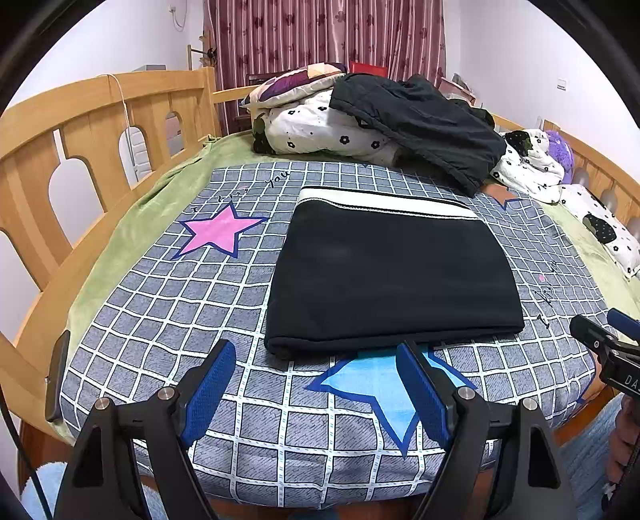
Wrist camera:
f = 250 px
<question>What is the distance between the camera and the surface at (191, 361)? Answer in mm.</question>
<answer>227 mm</answer>
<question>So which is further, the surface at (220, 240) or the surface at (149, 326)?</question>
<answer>The surface at (220, 240)</answer>
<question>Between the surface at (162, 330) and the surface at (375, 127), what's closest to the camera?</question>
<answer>The surface at (162, 330)</answer>
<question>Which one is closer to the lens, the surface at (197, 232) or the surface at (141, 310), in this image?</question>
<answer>The surface at (141, 310)</answer>
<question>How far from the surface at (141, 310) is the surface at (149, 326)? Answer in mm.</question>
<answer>37 mm</answer>
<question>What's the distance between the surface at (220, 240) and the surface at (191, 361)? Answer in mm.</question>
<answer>228 mm</answer>
